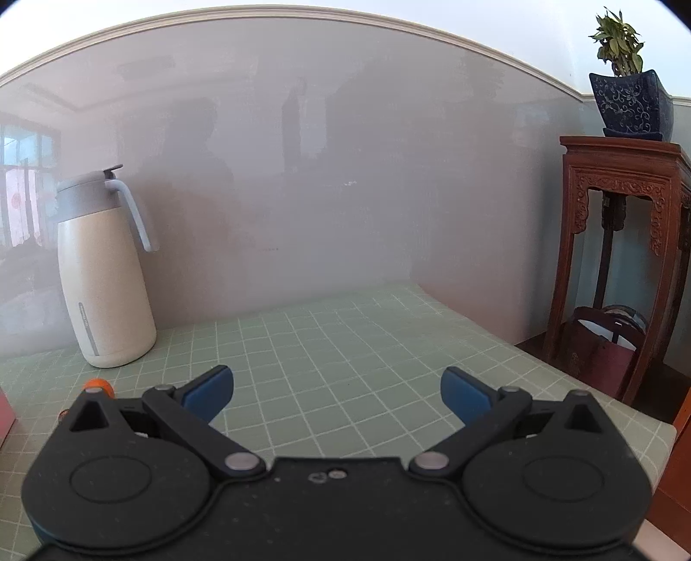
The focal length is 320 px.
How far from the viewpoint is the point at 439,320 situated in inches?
18.23

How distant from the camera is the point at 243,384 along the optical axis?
1.110 feet

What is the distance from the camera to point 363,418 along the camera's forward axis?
0.278 metres

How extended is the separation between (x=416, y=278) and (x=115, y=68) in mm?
701

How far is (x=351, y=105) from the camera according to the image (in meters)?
0.502

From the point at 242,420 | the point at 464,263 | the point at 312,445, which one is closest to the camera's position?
the point at 312,445

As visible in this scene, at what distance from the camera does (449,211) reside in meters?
0.630

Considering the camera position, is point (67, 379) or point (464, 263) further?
point (464, 263)

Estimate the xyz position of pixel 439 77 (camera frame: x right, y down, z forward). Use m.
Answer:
(0.215, -0.450, 0.539)

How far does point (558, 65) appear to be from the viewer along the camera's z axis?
2.177 ft

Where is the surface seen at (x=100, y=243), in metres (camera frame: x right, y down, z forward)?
(-0.303, -0.064, 0.328)

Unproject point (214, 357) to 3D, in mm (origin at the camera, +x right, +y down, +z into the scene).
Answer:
(-158, 84, 390)

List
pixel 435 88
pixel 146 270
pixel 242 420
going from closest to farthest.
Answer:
pixel 242 420, pixel 146 270, pixel 435 88

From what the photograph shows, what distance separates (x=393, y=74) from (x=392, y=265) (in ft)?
1.244

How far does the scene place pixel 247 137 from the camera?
461 mm

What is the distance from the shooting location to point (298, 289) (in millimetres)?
561

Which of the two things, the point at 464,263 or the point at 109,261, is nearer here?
the point at 109,261

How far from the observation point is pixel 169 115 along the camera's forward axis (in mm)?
405

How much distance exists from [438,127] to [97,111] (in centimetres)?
63.7

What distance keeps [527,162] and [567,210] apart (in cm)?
18.3

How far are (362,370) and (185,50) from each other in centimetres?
56.0

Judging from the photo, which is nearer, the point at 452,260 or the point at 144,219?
the point at 144,219

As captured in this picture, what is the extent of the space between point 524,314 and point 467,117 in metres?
0.562
